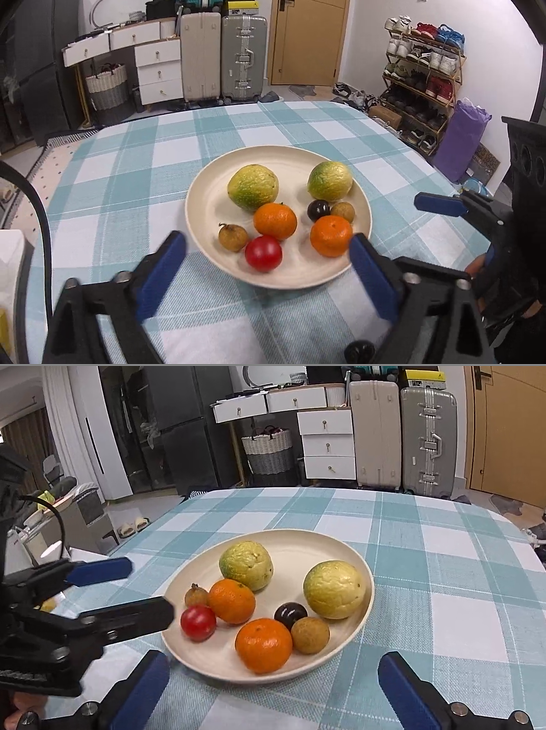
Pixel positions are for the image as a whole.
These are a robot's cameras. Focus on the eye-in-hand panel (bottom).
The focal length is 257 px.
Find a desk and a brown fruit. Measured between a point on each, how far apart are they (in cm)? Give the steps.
Desk: pixel (471, 587), depth ~ 22.9 cm
Brown fruit: pixel (310, 634), depth ~ 18.8 cm
Offset in the image plane ~ 20.1 cm
Depth offset = 22.9 - 18.8 = 4.1 cm
Straight-line distance = sqrt(offset in the image plane**2 + depth offset**2) = sqrt(20.1**2 + 4.1**2) = 20.5 cm
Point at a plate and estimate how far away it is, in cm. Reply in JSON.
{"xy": [294, 556], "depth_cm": 31.0}
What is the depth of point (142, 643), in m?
0.24
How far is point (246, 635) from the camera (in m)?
0.19
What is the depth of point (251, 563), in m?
0.25
